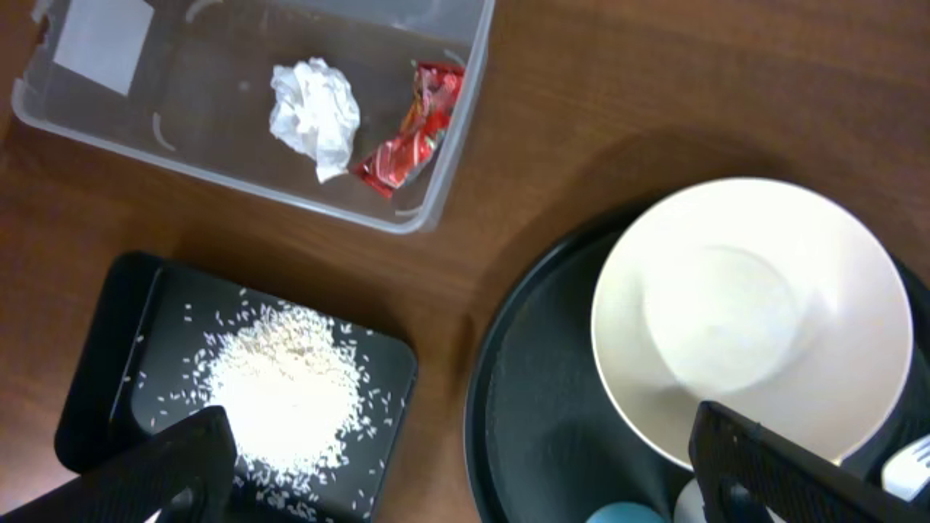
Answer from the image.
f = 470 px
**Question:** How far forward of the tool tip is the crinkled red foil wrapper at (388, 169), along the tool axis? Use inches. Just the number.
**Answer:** 12

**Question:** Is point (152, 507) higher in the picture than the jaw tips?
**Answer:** no

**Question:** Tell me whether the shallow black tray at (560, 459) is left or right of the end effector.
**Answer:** right

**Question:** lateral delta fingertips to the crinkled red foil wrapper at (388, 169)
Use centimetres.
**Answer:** 6 to the left

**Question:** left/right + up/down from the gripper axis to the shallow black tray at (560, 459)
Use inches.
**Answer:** 3 to the right, then 9 down

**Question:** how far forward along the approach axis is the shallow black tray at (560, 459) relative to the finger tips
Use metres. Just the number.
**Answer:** 0.19

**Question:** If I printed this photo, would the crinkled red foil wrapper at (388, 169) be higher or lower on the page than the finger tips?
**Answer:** higher

